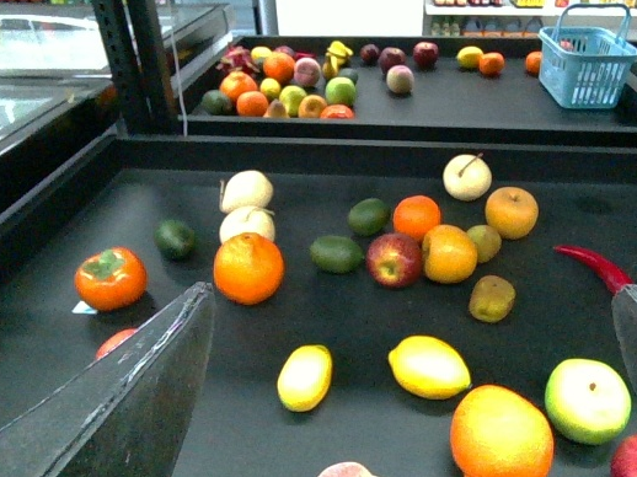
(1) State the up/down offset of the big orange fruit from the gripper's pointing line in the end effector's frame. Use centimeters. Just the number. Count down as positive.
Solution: 34.5
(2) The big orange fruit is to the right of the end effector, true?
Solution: Yes.
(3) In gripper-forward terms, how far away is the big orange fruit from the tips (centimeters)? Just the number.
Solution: 20.0
